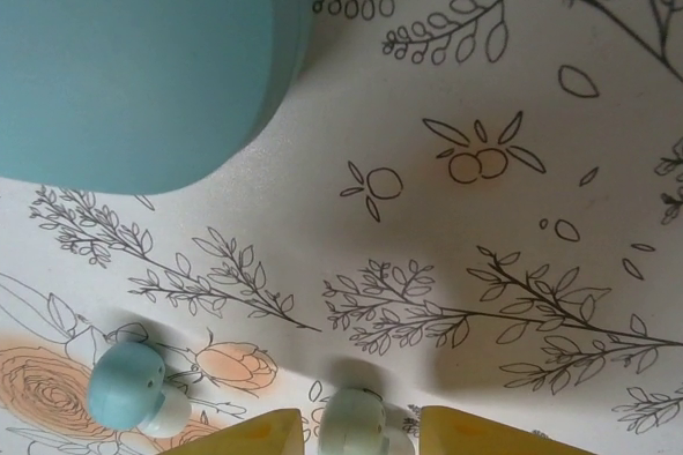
**Question:** If things can only be pushed rightward in the camera's view, which of the mint earbud at (355, 433) or the blue earbud at (126, 386) should be pushed to widen the gap between them?
**Answer:** the mint earbud

**Question:** Would a gripper starting at the left edge of the image have more or less risk of hitting the blue earbud at (126, 386) than one at the right edge?
**Answer:** more

